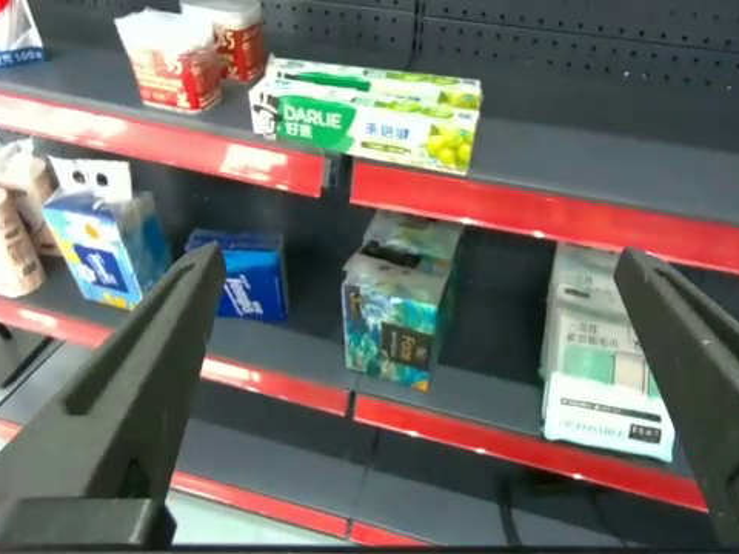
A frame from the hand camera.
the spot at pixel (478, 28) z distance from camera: 26.3in.
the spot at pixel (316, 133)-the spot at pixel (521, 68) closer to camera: The spot at pixel (316, 133).
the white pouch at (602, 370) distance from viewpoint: 28.2in.
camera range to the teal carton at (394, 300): 26.0in.
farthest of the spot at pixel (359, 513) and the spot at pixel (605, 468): The spot at pixel (359, 513).
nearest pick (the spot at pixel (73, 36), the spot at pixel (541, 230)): The spot at pixel (541, 230).
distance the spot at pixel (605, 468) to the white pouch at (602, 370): 5.3in.
